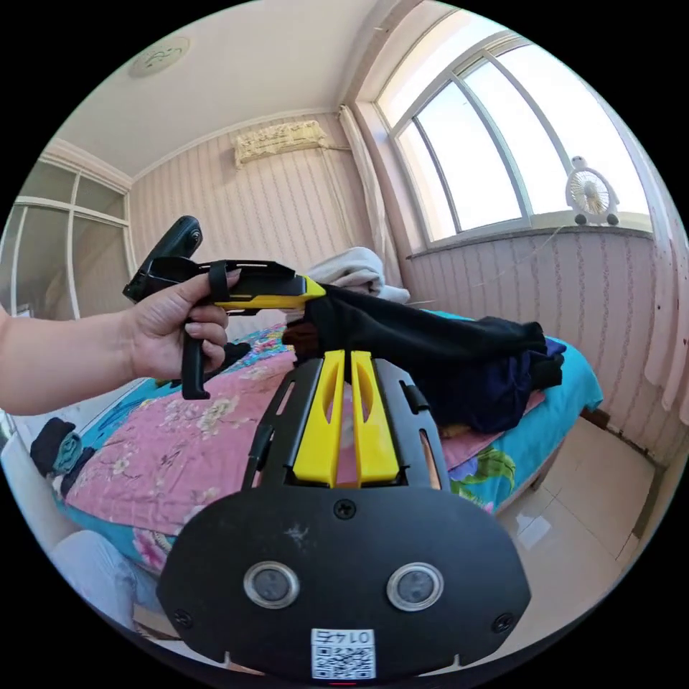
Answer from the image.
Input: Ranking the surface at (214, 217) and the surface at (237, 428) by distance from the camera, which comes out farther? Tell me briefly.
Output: That's the surface at (214, 217).
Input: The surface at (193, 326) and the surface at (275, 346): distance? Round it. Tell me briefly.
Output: 98 cm
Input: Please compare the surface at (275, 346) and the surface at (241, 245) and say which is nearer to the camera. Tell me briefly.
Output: The surface at (275, 346) is in front.
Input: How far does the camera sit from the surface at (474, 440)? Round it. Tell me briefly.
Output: The camera is 25 cm from the surface at (474, 440).
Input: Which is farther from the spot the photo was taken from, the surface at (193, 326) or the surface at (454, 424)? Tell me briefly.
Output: I'd go with the surface at (454, 424).
